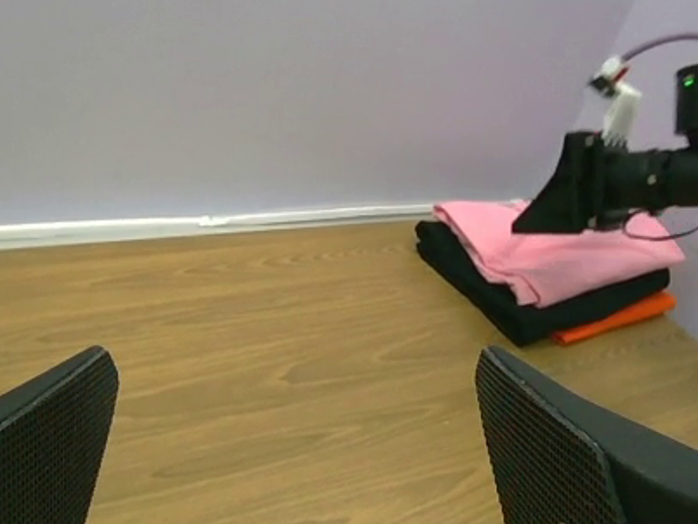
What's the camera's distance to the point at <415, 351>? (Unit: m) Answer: 0.704
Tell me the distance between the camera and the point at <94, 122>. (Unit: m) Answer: 0.682
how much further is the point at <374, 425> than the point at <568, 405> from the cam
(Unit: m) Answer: 0.497
